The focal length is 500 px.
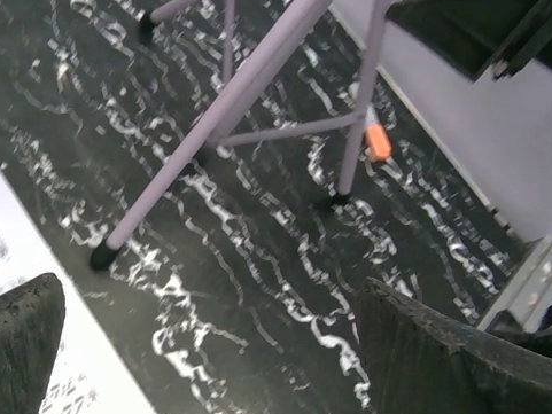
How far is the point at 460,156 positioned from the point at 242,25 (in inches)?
15.01

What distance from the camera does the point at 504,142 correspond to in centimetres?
76.8

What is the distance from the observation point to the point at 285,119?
2.050ft

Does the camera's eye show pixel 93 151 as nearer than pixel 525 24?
No

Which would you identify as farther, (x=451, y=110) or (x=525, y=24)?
(x=451, y=110)

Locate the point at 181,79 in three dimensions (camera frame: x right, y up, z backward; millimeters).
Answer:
(-109, 147, -569)

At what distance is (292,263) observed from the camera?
0.532m

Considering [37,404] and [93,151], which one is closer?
[37,404]

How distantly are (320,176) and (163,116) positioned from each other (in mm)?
202

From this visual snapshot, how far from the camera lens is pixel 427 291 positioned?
61.8 cm

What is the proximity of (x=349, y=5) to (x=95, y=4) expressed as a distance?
0.429 metres

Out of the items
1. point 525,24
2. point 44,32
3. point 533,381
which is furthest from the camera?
point 44,32

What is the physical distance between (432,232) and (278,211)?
234mm

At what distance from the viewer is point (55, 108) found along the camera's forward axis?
18.38 inches

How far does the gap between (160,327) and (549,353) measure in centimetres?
38.0

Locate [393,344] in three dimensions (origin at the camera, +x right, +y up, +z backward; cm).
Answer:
(2.7, -3.2, -11.8)

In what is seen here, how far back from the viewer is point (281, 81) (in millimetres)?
653

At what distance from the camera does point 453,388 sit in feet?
0.295

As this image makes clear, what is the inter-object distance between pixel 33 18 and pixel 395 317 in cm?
52.4

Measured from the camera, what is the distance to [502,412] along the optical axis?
7.5cm

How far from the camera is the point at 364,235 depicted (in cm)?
60.6

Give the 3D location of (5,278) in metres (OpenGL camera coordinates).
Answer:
(-0.218, -0.057, -0.374)

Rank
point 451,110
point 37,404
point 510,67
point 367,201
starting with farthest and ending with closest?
point 451,110, point 367,201, point 510,67, point 37,404
